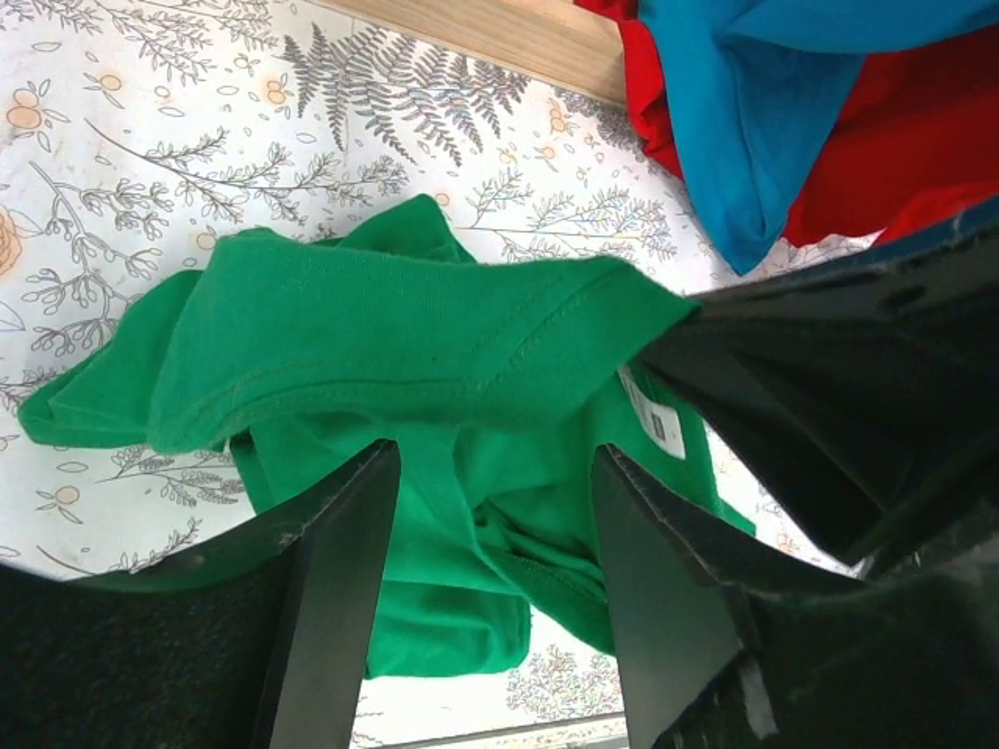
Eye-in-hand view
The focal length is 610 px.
### Tell me how far the end effector's fingertips are from the green fabric near (297,351).
6 cm.

### left or right of the jaws: the white label
Right.

### Looking down the gripper's axis, how far ahead of the tips is the white label?
3 cm.

